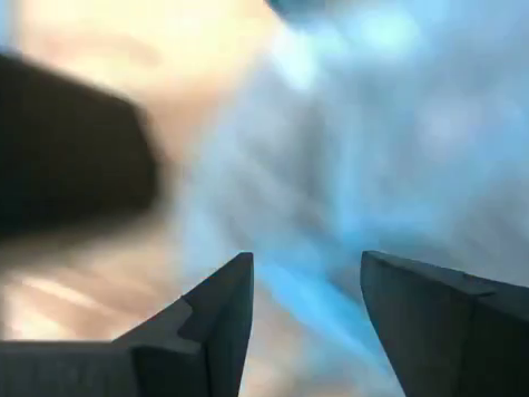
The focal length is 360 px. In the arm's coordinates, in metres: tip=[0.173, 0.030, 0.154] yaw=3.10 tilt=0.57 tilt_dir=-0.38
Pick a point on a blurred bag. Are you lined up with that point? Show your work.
Blurred bag: at (439, 134)
Spot straight below the gripper: (415, 194)
Error right in the picture ≈ 0.012 m
Error up in the picture ≈ 0.043 m
Picture right, in the arm's axes = (cos(yaw), sin(yaw)) = (cos(3.10), sin(3.10)) = (-0.999, 0.042)
Picture up, in the arm's axes = (-sin(yaw), cos(yaw)) = (-0.042, -0.999)
Move = error right · picture right + error up · picture up = 0.012 · (-0.999, 0.042) + 0.043 · (-0.042, -0.999) = (-0.014, -0.042) m
Target = tip + move = (0.173, 0.030) + (-0.014, -0.042) = (0.159, -0.012) m
Length of the move = √((-0.014)² + (-0.042)²) = 0.044 m
Lined up (within 0.02 m)? 0.044 ≥ 0.02, so no
